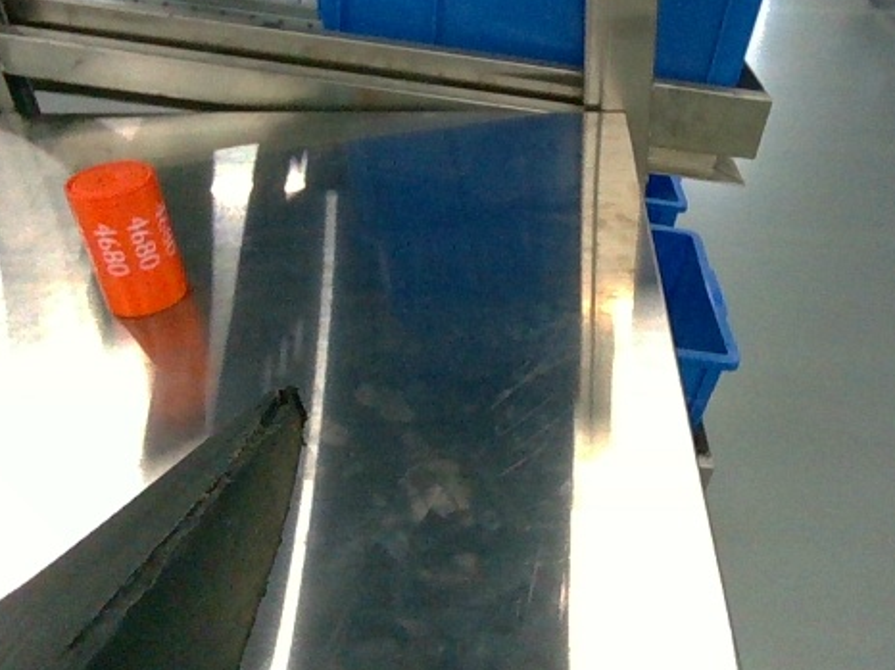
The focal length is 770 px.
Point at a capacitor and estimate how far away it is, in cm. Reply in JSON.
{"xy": [129, 237], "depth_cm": 43.5}
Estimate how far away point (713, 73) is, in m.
0.814
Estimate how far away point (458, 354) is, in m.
0.437
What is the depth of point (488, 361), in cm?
43.0
